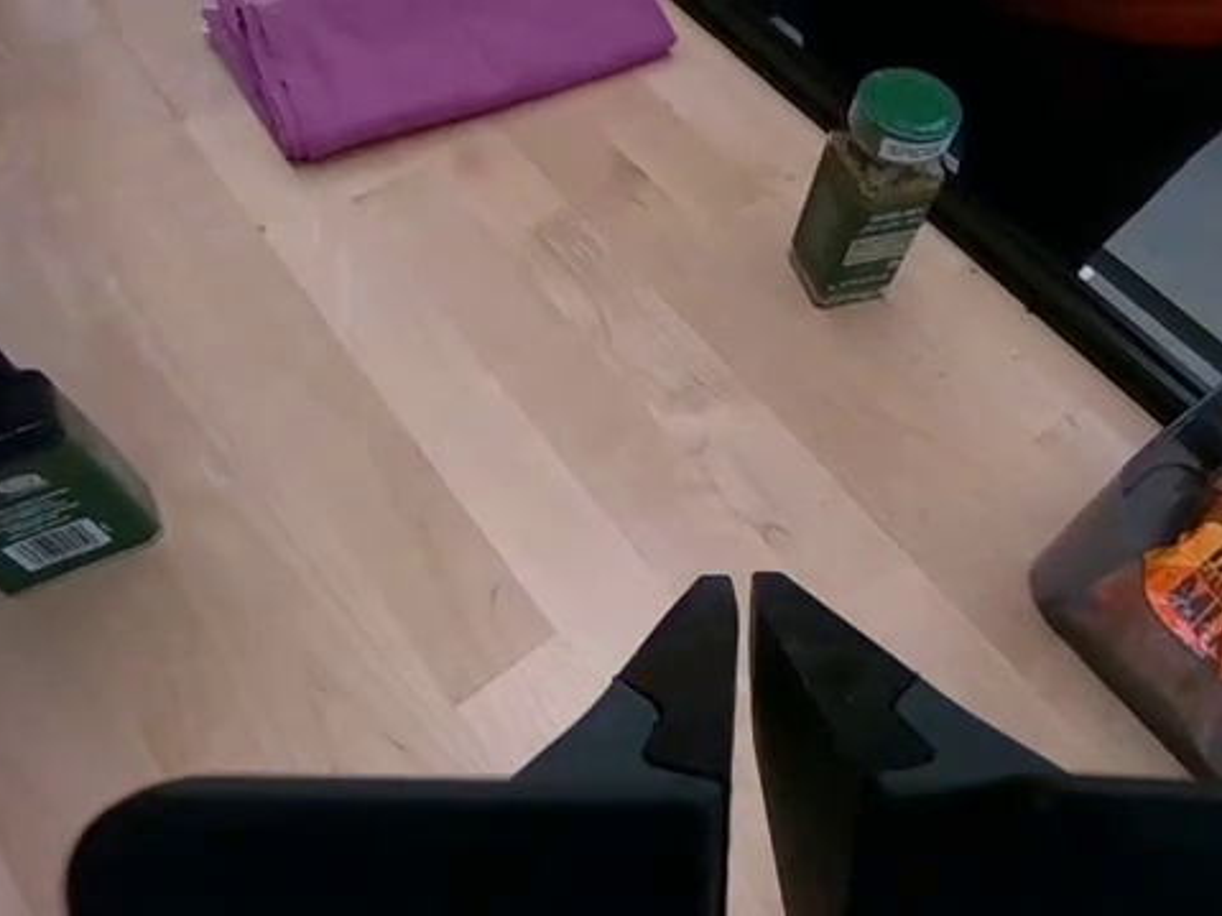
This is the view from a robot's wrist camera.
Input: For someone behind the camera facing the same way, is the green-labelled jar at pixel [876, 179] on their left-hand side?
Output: no
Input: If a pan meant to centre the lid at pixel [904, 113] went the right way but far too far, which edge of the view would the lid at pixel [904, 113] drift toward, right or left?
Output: left
